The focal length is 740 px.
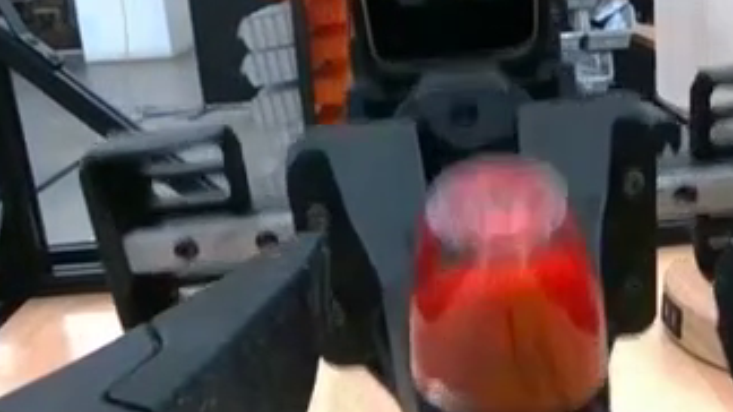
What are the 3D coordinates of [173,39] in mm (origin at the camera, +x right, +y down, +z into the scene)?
(-1327, -1165, 5157)

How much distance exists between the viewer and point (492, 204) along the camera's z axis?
8.4 centimetres

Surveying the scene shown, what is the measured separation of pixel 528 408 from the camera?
8.4 cm

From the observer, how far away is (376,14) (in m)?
0.181

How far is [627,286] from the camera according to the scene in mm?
159

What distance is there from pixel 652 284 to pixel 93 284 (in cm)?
58.4

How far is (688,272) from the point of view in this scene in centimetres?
51.0

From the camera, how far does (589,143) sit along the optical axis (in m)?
0.144

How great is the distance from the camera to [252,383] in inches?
3.15

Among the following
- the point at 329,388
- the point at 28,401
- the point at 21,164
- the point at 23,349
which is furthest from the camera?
the point at 21,164

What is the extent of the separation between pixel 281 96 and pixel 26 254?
2044 millimetres

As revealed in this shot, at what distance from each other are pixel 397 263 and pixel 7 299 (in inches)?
23.55

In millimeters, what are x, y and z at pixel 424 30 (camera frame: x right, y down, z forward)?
(15, -45, 183)

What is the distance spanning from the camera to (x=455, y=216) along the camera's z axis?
0.279ft

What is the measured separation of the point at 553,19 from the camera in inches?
7.06

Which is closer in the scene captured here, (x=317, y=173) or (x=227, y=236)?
(x=317, y=173)

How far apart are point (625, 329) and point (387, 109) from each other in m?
0.079

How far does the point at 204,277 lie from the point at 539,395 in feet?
0.399

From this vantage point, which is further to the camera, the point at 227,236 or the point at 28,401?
the point at 227,236

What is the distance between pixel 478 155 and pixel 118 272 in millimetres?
90

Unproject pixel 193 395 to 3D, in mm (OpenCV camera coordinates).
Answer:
(-15, 16, 67)

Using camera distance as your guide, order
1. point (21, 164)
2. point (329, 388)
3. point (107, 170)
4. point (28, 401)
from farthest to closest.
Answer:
point (21, 164), point (329, 388), point (107, 170), point (28, 401)

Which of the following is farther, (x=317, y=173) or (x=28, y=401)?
(x=317, y=173)
